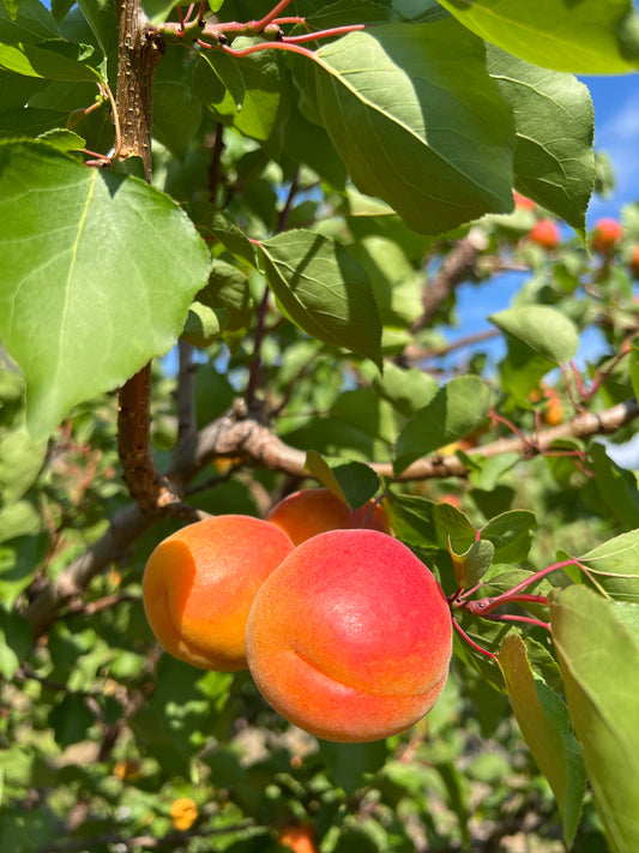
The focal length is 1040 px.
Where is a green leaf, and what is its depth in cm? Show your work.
Pixel: (419, 120)
Edges: (349, 34), (490, 211)
Size in the image = sqrt((490 - 349)^2 + (211 - 34)^2) = 226 px
Physical size ≈ 5.3 cm
Depth = focal length * physical size / size in the image = 1040 * 5.3 / 226 = 24.4 cm
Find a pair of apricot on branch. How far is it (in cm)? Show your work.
Pixel: (308, 614)
Edges: (152, 554), (447, 670)
Size in the image = sqrt((447 - 152)^2 + (670 - 554)^2) = 317 px
Physical size ≈ 7.8 cm
Depth = focal length * physical size / size in the image = 1040 * 7.8 / 317 = 25.6 cm
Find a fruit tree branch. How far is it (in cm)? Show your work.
Pixel: (289, 462)
Edges: (30, 606), (634, 400)
Size in the image = sqrt((634 - 30)^2 + (606 - 400)^2) = 638 px
Physical size ≈ 24.5 cm
Depth = focal length * physical size / size in the image = 1040 * 24.5 / 638 = 39.9 cm
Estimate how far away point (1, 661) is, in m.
0.395
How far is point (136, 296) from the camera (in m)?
0.224
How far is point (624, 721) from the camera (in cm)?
20.4
